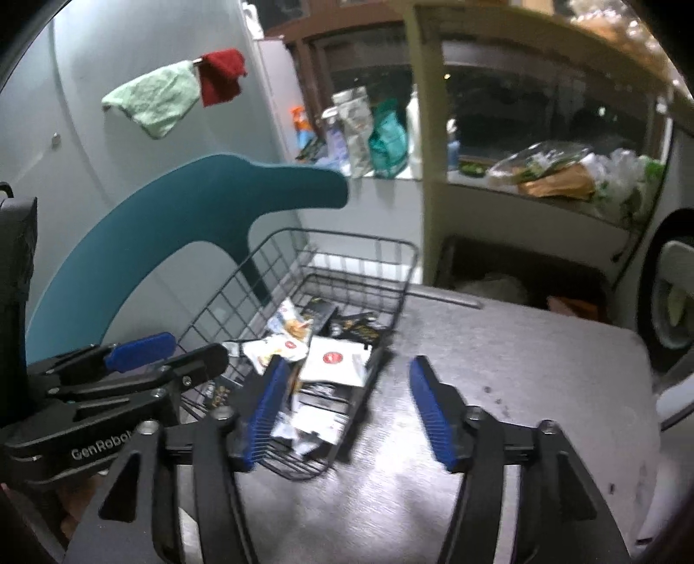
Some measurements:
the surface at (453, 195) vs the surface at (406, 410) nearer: surface at (406, 410)
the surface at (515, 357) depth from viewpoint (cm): 29.8
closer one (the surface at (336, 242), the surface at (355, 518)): surface at (355, 518)
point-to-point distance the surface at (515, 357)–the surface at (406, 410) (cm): 16.4
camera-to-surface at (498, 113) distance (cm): 63.5
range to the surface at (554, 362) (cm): 27.5
